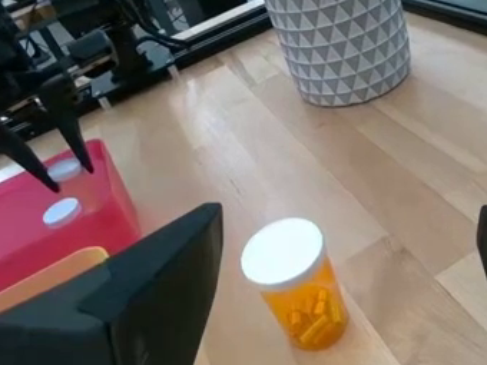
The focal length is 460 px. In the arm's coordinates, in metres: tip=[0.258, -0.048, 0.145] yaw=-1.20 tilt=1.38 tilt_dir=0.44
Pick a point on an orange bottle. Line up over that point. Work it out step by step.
Orange bottle: pixel (291, 275)
Where the gripper would land: below the image
Gap right in the image ≈ -0.050 m
Gap up in the image ≈ 0.075 m
Image right, in the arm's axes = (cos(yaw), sin(yaw)) = (cos(-1.20), sin(-1.20)) = (0.362, -0.932)
Image up, in the arm's axes = (-sin(yaw), cos(yaw)) = (0.932, 0.362)
Move = gap right × image right + gap up × image up = -0.050 × (0.362, -0.932) + 0.075 × (0.932, 0.362) = (0.052, 0.074) m
Target = tip + move = (0.258, -0.048) + (0.052, 0.074) = (0.310, 0.026) m
Distance to move = √(0.052² + 0.074²) = 0.090 m
Lined up before moving (within 0.02 m)? 0.090 ≥ 0.02, so no
